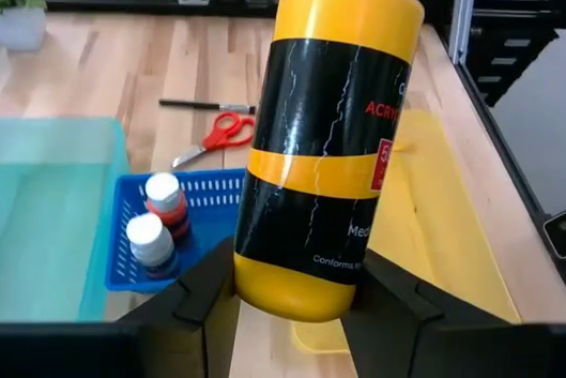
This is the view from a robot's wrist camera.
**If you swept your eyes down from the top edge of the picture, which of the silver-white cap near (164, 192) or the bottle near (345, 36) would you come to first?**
the bottle

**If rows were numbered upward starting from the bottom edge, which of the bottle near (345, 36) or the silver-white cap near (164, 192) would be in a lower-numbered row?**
the silver-white cap

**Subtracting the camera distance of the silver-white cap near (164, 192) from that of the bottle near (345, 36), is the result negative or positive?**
negative

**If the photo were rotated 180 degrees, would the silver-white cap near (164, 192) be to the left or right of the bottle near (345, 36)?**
right

